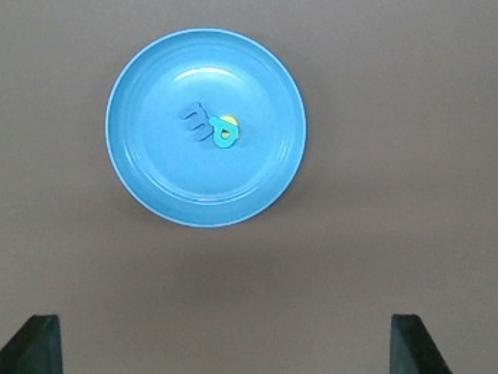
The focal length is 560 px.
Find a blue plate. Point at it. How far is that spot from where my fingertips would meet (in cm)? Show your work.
Where the fingertips would meet: pixel (227, 327), depth ≈ 16.4 cm
Blue plate: pixel (205, 120), depth ≈ 56.6 cm
Forward = object depth − fingertip depth = 56.6 − 16.4 = 40.2 cm
Right of the fingertips ≈ -4.7 cm
Down from the fingertips ≈ -5.8 cm
Straight-line distance = √(forward² + right² + down²) = √(40.2² + (-4.7)² + (-5.8)²) = 40.9 cm
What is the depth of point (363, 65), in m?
0.574
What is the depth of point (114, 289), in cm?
58.7
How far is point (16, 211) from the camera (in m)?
0.577
